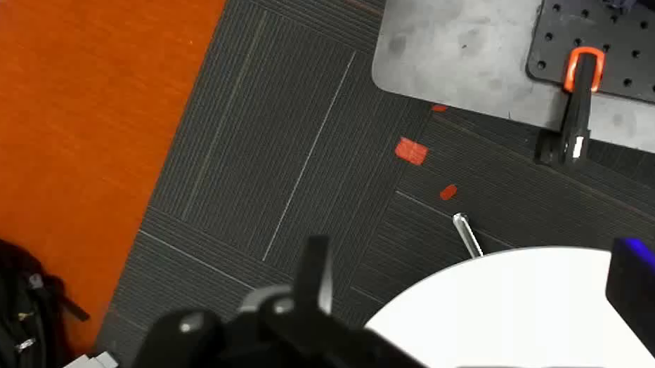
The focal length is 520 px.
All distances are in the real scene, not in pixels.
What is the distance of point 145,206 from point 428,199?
2.303 ft

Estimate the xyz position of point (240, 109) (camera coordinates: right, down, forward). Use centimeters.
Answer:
(-20.7, -17.7, 126.3)

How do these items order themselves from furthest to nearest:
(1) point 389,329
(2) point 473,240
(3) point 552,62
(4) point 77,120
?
(4) point 77,120, (2) point 473,240, (1) point 389,329, (3) point 552,62

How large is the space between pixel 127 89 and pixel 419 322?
1021 mm

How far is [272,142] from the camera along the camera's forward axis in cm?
125.7

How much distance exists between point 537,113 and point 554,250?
5.65 inches

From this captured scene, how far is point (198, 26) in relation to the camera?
1.248 metres

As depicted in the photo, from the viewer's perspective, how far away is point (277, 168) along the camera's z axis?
4.142 ft

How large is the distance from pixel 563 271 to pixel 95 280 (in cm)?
120.6

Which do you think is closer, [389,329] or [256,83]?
[389,329]

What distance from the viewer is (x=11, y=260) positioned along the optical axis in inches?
53.95

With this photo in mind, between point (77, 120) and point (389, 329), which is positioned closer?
point (389, 329)

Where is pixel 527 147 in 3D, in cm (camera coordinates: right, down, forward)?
(45.5, -8.4, 114.1)

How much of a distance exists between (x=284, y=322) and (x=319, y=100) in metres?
1.136

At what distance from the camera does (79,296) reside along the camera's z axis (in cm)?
139.1

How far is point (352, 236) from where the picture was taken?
124.5 cm

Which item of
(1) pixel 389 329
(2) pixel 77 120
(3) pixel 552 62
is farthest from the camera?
(2) pixel 77 120

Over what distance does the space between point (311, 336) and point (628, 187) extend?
1216mm

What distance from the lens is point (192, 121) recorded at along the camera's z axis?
1.290 meters

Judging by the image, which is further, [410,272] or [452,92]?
[410,272]

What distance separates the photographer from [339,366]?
88mm

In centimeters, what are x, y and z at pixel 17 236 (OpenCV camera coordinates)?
(-79.8, 13.7, 140.6)

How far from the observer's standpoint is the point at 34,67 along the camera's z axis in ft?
4.415
